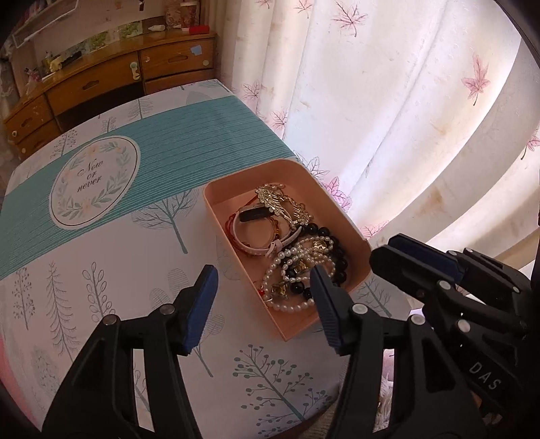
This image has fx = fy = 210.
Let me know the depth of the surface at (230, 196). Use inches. Its depth is about 10.3 inches.
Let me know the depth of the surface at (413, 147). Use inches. Its depth is about 8.8 inches.
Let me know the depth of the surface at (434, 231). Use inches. Its depth is about 7.9 inches.
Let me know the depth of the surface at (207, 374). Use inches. Its depth is about 6.1 inches.
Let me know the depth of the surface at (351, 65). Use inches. Its depth is about 10.5 inches.
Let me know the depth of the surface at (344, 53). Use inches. Its depth is about 10.3 inches.
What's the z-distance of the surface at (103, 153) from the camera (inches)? That's 11.2 inches.
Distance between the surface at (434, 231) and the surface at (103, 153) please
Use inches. It's about 21.2 inches.
